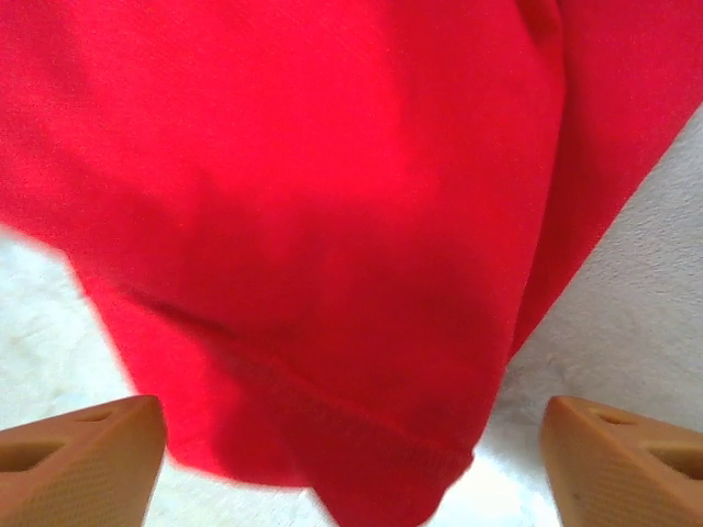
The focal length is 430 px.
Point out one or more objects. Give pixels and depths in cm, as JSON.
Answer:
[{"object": "shirt", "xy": [363, 416], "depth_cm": 10.9}]

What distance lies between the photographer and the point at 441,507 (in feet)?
0.369

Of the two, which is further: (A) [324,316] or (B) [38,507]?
(A) [324,316]

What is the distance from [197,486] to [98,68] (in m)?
0.143

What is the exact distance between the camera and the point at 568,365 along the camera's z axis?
0.325ft

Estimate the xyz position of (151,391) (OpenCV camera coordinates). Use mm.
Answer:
(-66, 43, 143)

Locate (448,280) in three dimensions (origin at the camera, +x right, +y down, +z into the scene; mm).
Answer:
(23, 5, 100)

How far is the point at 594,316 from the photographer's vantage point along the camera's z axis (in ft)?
0.316

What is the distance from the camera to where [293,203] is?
0.391ft

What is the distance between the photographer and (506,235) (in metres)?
0.096

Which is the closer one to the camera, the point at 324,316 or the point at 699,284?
the point at 699,284

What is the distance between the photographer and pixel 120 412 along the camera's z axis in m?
0.082

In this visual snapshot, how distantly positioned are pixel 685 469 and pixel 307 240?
9.1cm

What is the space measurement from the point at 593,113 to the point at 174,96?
0.380 ft

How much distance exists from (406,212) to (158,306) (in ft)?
0.277

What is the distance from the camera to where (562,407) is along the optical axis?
86 millimetres

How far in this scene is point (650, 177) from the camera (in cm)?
9.1

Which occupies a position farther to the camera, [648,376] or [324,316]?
[324,316]
